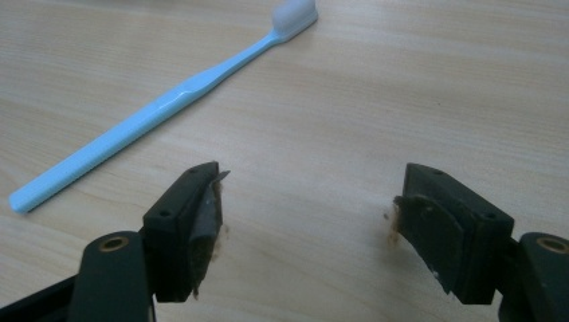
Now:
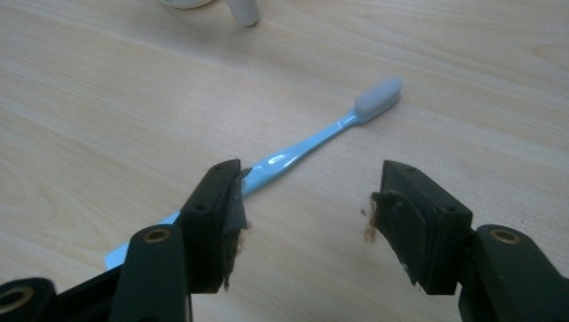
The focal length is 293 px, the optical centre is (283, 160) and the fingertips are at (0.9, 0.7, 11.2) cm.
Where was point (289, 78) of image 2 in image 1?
[211, 15]
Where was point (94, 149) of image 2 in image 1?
[13, 103]
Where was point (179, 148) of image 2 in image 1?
[104, 88]
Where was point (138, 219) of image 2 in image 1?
[54, 158]
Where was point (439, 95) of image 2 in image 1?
[354, 11]
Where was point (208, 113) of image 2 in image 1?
[135, 54]
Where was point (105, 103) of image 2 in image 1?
[28, 60]
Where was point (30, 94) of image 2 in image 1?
out of view
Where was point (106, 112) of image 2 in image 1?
[29, 67]
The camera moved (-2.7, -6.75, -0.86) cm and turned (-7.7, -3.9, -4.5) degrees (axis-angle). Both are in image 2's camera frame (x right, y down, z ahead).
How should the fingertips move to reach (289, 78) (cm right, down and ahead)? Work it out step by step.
In image 1: (211, 15)
Lens distortion: small
Without the rotation = (211, 15) rotated by (7.7, 3.9, 4.5) degrees = (241, -40)
Disparity in y = -40 - 78 = -118 px
Pixels from centre = -40 - 160 = -200 px
Depth = (focal length * move down - pixels from centre * move ahead) / disparity = (293 * (-6.75) - (-200) * (-0.86)) / (-118) = (-1977.75 - 172) / (-118) = -2149.75 / (-118) = 18.2 cm
Right of the camera = (x - centre x) * depth / focal length = (289 - 283) * 18.2 / 293 = 0.4 cm
Down from the camera = (y - centre y) * depth / focal length = (78 - 160) * 18.2 / 293 = -5.1 cm
Offset = (right, down, depth) - fingertips = (0.4, -5.1, 18.2) - (0.9, 0.7, 11.2) = (-0.5, -5.8, 7.0) cm
Between the fingers? no
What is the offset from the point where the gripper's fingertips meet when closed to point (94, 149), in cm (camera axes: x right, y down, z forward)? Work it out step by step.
In image 1: (13, 103)
Lens distortion: small
Without the rotation = (13, 103) rotated by (7.7, 3.9, 4.5) degrees = (45, 45)
Disparity in y = 45 - 149 = -104 px
Pixels from centre = 45 - 160 = -115 px
Depth = (focal length * move down - pixels from centre * move ahead) / disparity = (293 * (-6.75) - (-115) * (-0.86)) / (-104) = (-1977.75 - 98.9) / (-104) = -2076.65 / (-104) = 20.0 cm
Right of the camera ~ -13.1 cm
Down from the camera ~ -0.8 cm
Offset = (right, down, depth) - fingertips = (-13.1, -0.8, 20.0) - (0.9, 0.7, 11.2) = (-14.0, -1.5, 8.8) cm
Between the fingers? no
